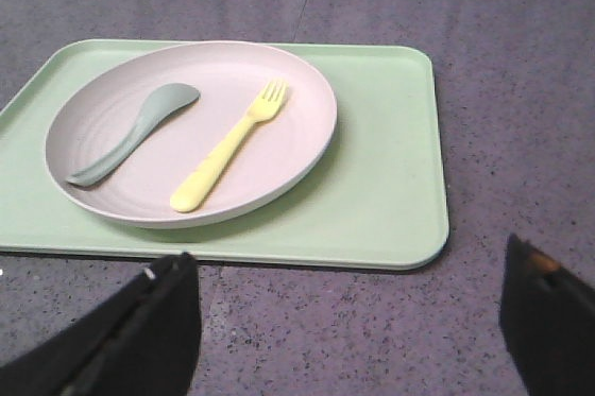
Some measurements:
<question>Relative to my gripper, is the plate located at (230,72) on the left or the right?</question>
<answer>left</answer>
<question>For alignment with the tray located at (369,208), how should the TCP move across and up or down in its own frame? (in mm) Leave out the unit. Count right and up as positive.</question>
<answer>[+19, -103]</answer>
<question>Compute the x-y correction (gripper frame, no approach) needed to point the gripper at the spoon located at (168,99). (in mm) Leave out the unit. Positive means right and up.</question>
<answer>[-151, -51]</answer>
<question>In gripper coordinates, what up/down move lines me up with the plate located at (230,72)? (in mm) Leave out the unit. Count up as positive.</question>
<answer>-38</answer>
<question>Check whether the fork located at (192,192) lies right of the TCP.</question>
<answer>no</answer>
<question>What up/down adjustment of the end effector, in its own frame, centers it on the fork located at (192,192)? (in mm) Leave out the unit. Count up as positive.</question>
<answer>-94</answer>
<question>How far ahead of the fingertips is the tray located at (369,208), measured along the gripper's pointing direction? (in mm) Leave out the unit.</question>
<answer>239</answer>
